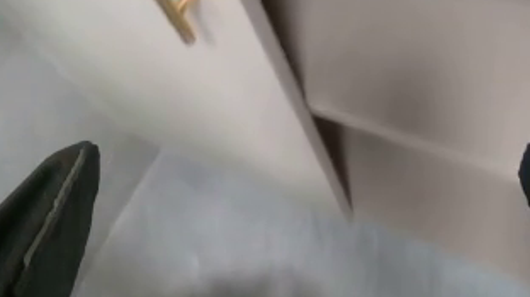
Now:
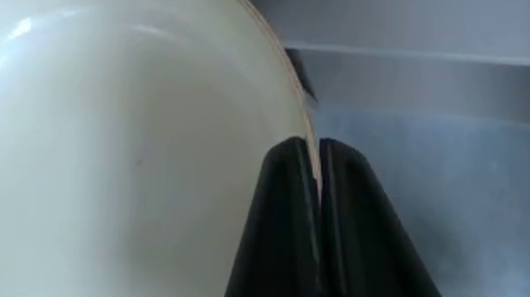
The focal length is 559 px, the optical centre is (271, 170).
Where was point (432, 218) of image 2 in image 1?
out of view
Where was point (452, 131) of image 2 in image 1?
[494, 293]
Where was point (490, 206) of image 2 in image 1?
out of view
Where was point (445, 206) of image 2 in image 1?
out of view
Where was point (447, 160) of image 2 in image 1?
out of view
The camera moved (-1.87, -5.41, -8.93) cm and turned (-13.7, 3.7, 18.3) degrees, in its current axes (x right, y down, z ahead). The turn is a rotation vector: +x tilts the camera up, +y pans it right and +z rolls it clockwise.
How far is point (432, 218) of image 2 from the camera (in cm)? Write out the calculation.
In image 1: out of view, so can't triangulate
Depth ≈ 95.2 cm
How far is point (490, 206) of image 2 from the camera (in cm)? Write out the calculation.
In image 1: out of view, so can't triangulate
Depth ≈ 92.3 cm
